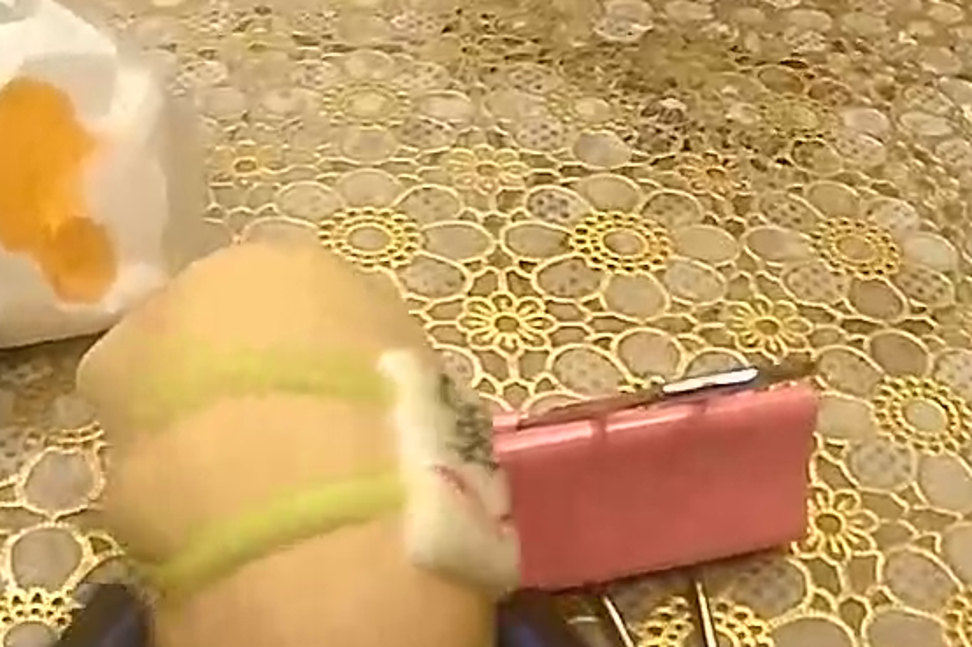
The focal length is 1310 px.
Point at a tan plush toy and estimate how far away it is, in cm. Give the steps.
Location: (309, 500)
Edges: (142, 578), (501, 473)
Apparent size = sqrt((501 - 142)**2 + (578 - 473)**2) = 374 px
Actual size ~ 4.0 cm
Distance from the camera = focal length * actual size / apparent size = 1310 * 4.0 / 374 = 14.0 cm
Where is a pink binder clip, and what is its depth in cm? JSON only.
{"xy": [699, 469], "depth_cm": 17.7}
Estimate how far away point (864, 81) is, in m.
0.292
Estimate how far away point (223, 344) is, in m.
0.144
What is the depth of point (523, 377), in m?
0.220
